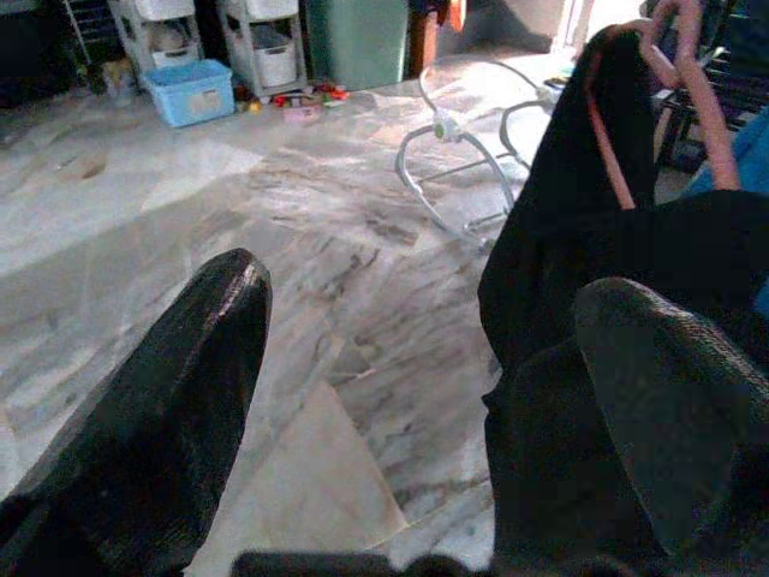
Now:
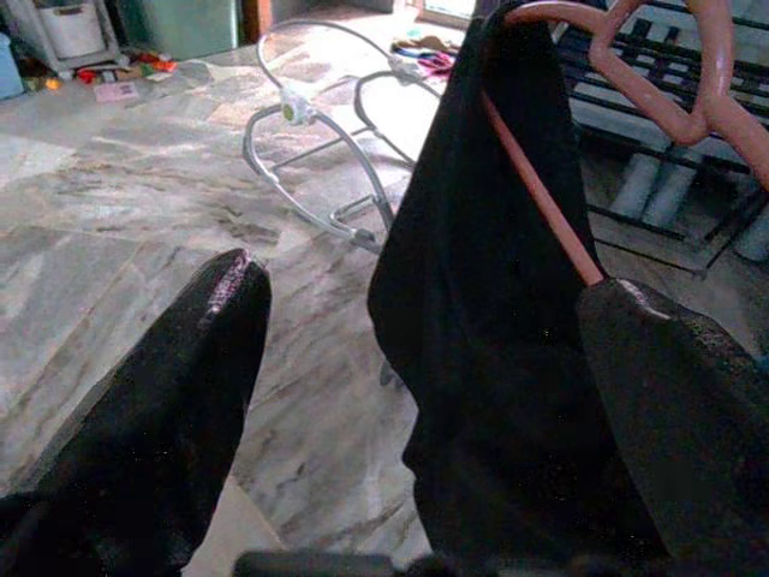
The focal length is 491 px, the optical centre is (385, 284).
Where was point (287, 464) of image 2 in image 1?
[397, 421]
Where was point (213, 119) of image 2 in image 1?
[373, 139]
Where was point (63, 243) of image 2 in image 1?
[247, 225]
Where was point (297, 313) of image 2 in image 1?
[424, 302]
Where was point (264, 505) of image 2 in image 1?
[374, 448]
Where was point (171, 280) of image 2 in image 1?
[323, 263]
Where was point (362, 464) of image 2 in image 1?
[462, 435]
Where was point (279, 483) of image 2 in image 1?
[388, 435]
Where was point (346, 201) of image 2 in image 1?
[481, 215]
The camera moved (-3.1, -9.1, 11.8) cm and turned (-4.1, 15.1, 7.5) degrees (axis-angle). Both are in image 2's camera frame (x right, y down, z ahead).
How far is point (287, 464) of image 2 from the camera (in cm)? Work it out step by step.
Match in image 1: (397, 421)
Lens distortion: small
With the camera's turn undone = (397, 421) rotated by (4.1, -15.1, -7.5) degrees = (282, 392)
Disparity in y = 392 - 464 = -72 px
Pixels from centre = 392 - 284 = 108 px
Depth = (focal length · move down - pixels from centre · move ahead) / disparity = (491 · (-9.1) - 108 · 11.8) / (-72) = (-4468.1 - 1274.4) / (-72) = -5742.5 / (-72) = 79.8 cm
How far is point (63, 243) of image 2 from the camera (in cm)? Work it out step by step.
Match in image 1: (247, 225)
Lens distortion: small
With the camera's turn undone = (247, 225) rotated by (4.1, -15.1, -7.5) degrees = (80, 210)
Disparity in y = 210 - 243 = -33 px
Pixels from centre = 210 - 284 = -74 px
Depth = (focal length · move down - pixels from centre · move ahead) / disparity = (491 · (-9.1) - (-74) · 11.8) / (-33) = (-4468.1 - (-873.2)) / (-33) = -3594.9 / (-33) = 108.9 cm
